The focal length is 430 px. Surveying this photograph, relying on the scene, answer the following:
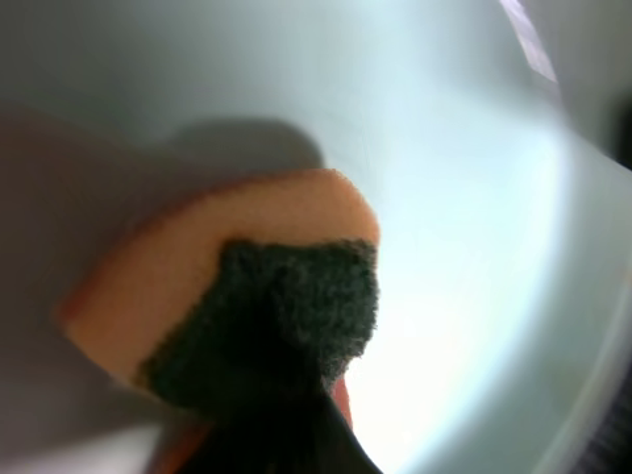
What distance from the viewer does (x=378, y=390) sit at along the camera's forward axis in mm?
113

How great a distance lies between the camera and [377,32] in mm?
90

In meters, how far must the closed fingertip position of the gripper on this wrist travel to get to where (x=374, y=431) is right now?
0.037

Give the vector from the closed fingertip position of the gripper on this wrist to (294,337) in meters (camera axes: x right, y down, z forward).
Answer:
(0.005, -0.015, -0.015)

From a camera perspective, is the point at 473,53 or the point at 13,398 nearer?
the point at 13,398

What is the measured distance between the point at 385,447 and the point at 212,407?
62mm

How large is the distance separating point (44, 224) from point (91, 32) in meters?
0.033

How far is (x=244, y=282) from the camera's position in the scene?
78 mm

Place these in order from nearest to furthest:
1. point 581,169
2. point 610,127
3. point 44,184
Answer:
point 44,184 < point 610,127 < point 581,169

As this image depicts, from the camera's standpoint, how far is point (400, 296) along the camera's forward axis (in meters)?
0.110

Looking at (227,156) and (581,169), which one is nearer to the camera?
(227,156)

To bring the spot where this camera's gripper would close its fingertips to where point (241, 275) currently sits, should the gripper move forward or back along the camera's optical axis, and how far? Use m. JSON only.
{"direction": "back", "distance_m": 0.017}

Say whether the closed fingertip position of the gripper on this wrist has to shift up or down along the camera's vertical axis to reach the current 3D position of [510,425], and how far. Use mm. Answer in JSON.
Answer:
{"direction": "down", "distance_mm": 27}

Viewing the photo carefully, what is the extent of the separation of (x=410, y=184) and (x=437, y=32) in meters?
0.034

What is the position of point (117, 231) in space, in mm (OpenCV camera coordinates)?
(-36, -1, 75)

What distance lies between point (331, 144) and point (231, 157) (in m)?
0.022

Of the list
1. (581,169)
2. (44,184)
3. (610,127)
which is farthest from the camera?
(581,169)

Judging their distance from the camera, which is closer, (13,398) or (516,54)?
(13,398)

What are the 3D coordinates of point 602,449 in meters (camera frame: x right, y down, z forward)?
(0.107, 0.080, 0.168)

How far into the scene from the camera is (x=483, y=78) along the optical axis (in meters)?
0.103

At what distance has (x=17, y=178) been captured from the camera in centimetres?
6.7

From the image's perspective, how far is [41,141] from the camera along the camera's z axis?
0.220ft

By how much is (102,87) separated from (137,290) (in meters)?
0.035

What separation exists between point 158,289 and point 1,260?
0.086ft

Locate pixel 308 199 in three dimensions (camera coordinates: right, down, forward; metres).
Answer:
(-0.002, -0.007, 0.086)

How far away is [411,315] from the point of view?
0.370 ft

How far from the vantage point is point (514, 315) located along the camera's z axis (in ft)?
0.424
